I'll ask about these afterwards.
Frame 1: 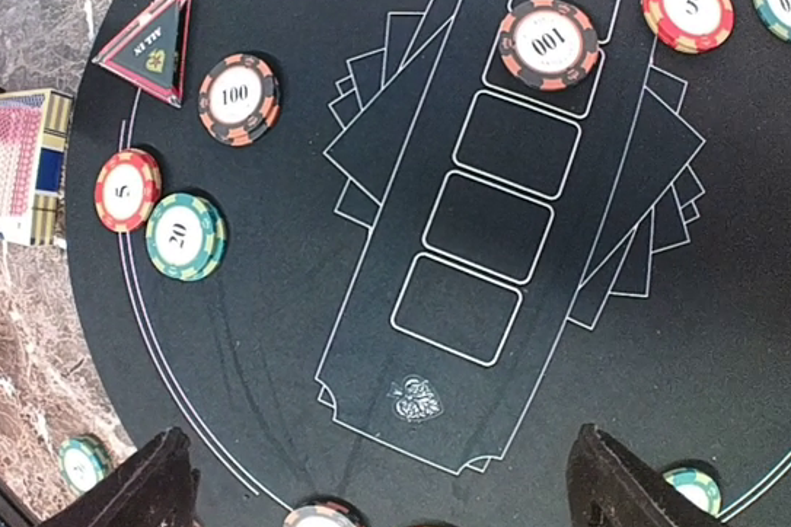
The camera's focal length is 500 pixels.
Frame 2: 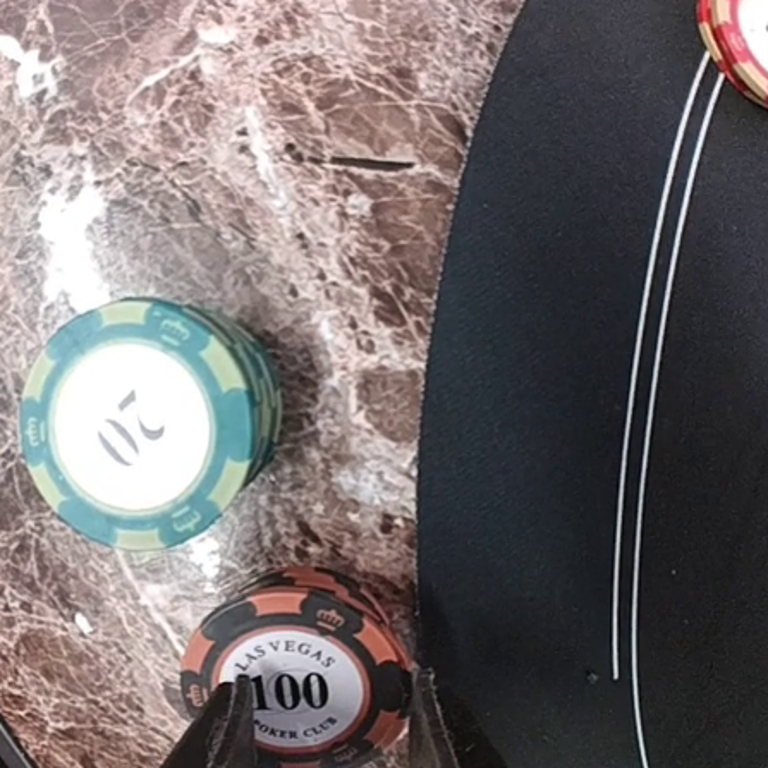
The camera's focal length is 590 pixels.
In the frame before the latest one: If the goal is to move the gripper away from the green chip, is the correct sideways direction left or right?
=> left
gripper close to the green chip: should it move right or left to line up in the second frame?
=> left
